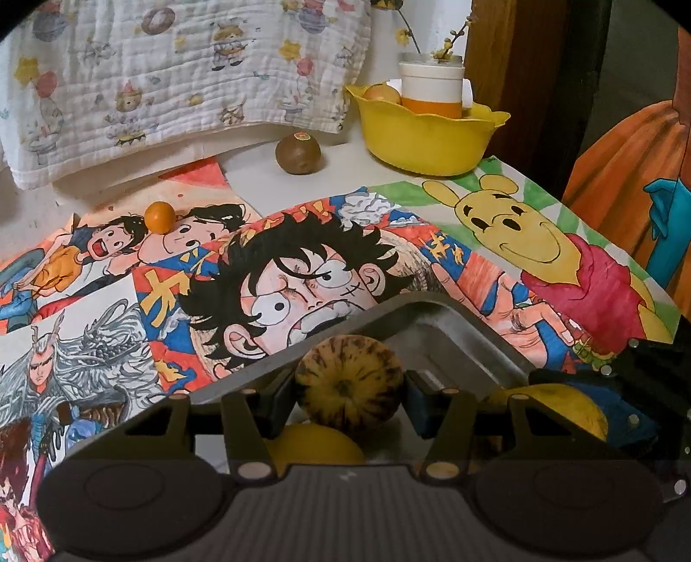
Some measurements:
Which sits closer to the camera, the kiwi at column 298, row 154 or pixel column 392, row 380, in this frame?
pixel column 392, row 380
which is nearer, pixel column 186, row 189 or pixel column 131, row 89
pixel column 131, row 89
Compared with pixel column 601, row 357, is pixel column 133, row 226 closer to the camera?
no
distance from the kiwi at column 298, row 154 to pixel column 186, row 189?
about 14.5 centimetres
how far is pixel column 331, row 365 from pixel column 445, row 324 in real life
about 11.5 centimetres
What's nearer the camera in this picture, pixel column 331, row 365 or pixel column 445, row 324?
pixel column 331, row 365
